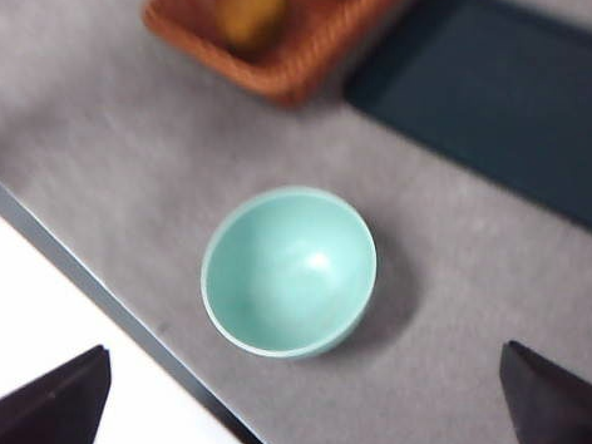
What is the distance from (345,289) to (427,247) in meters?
0.069

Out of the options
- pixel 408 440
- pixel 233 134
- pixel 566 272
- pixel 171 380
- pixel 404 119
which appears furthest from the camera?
pixel 233 134

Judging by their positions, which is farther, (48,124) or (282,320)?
(48,124)

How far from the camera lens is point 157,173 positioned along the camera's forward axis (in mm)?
513

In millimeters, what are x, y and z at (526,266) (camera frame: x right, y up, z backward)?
(161, -31, -394)

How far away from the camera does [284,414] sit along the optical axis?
38.4 cm

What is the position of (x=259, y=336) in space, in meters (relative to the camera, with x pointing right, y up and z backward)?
(-0.025, -0.078, -0.384)

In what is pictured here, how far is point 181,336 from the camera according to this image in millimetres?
431

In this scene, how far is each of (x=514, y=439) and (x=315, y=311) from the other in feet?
0.499

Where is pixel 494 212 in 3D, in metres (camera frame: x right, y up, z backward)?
(0.148, 0.007, -0.419)

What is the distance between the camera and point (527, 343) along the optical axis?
36.9 centimetres

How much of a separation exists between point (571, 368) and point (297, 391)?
0.178 meters

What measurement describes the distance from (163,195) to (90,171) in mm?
84

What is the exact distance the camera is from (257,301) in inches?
16.24

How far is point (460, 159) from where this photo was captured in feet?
1.448

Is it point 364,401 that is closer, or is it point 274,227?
point 364,401

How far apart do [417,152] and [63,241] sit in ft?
1.028

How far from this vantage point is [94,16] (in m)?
0.642

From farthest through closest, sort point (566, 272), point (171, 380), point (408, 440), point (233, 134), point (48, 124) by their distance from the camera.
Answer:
point (48, 124), point (233, 134), point (171, 380), point (566, 272), point (408, 440)

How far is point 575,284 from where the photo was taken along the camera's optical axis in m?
0.381

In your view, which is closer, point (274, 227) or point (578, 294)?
point (578, 294)

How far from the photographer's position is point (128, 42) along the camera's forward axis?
0.608 meters

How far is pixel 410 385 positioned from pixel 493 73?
0.885 ft
